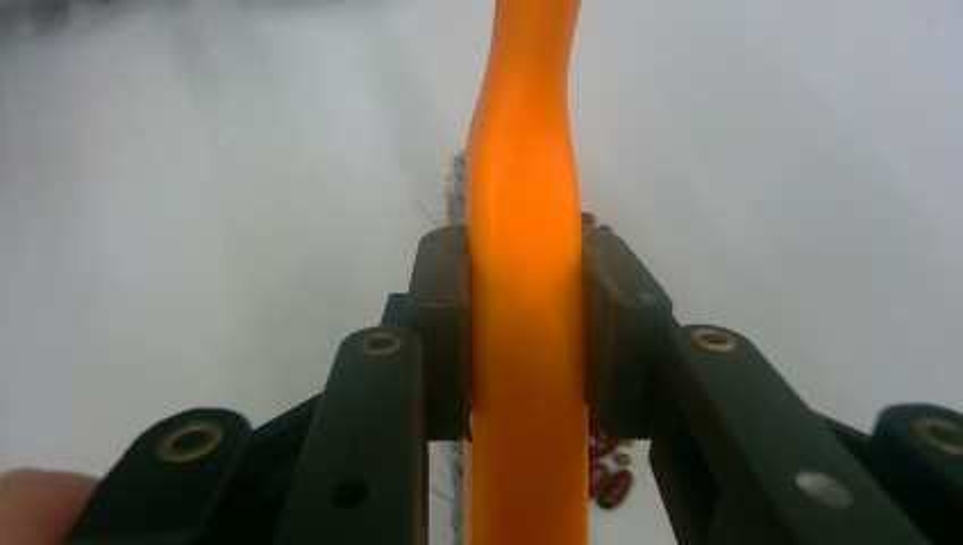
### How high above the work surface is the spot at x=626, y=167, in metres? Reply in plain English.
Measured up from the work surface, the spot at x=626, y=167 is at 0.000 meters.

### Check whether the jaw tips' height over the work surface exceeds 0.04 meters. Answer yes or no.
yes

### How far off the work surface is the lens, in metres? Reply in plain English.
The lens's height over the work surface is 0.197 meters.

